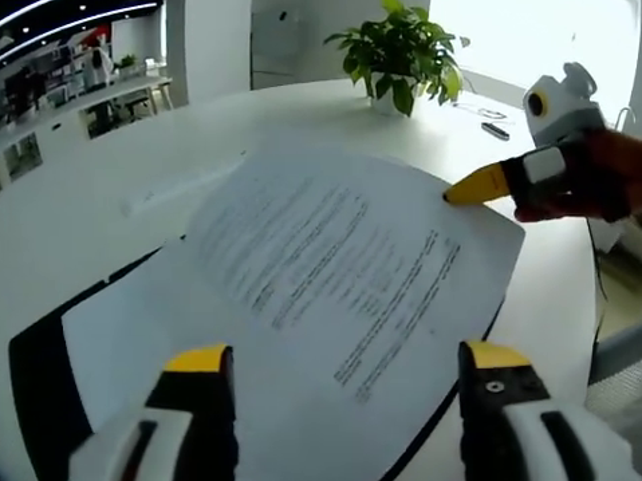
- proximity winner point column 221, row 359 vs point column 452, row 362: point column 221, row 359
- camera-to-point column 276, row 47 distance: 269.6 cm
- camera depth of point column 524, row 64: 142.8 cm
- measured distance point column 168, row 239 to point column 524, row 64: 245.9 cm
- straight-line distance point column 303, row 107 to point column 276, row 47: 269.4 cm
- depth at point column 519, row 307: 23.4 cm
